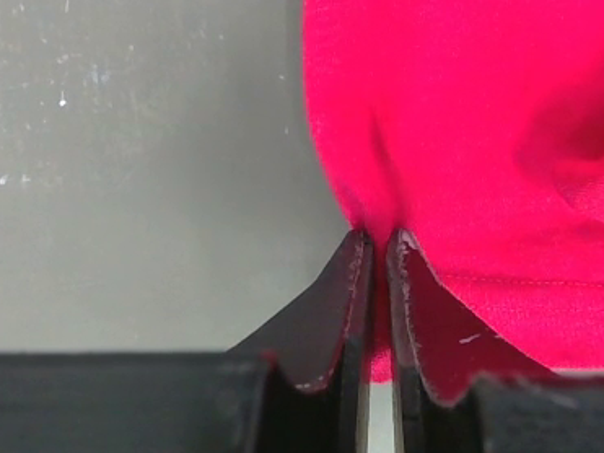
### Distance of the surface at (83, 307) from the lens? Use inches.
6.3 inches

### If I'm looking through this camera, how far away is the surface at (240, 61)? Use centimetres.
13.7 centimetres

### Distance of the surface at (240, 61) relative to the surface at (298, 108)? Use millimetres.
16 millimetres

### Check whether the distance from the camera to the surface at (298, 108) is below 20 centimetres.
yes

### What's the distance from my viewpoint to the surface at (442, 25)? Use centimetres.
12.9 centimetres

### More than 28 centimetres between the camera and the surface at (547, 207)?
no

